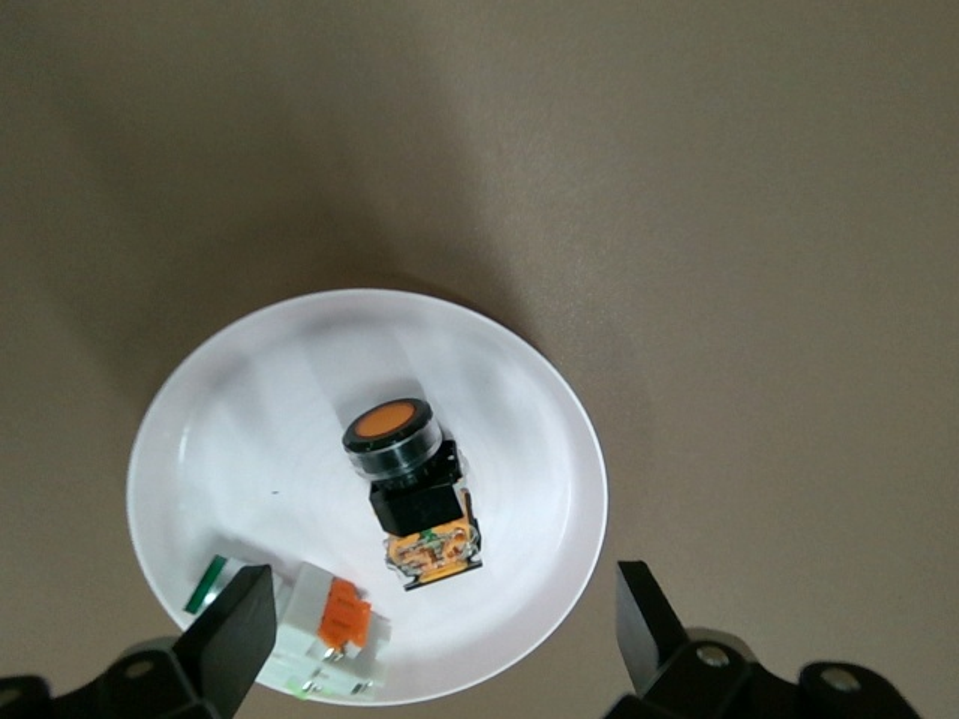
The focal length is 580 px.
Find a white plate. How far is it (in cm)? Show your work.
Pixel: (241, 472)
Edges: (154, 400), (590, 573)
Apparent size = √((590 − 154)² + (573 − 400)²) = 469 px
True size ≈ 18.3 cm
Distance = focal length × true size / apparent size = 580 × 18.3 / 469 = 22.6 cm
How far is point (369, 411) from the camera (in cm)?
22.6
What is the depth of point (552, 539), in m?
0.250
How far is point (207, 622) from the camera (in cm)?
11.9
